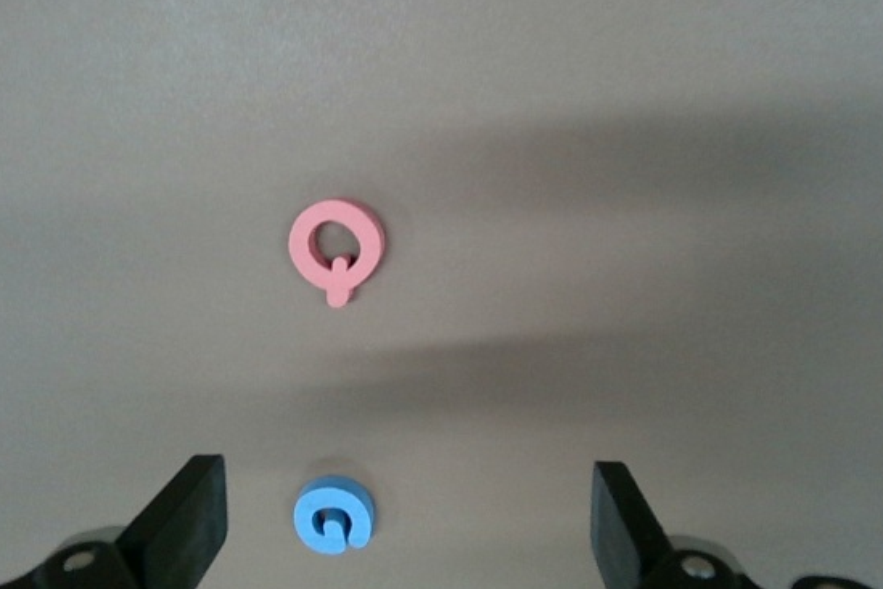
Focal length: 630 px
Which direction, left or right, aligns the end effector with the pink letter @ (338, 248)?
Left
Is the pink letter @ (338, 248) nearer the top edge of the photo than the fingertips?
Yes
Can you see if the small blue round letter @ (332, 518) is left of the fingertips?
Yes
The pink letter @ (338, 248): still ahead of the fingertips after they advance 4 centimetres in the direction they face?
Yes
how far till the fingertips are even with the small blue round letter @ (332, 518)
8.3 centimetres
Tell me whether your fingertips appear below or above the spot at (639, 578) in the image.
Above
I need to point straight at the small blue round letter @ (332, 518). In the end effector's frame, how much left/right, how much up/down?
3.7 centimetres left, 5.2 centimetres down
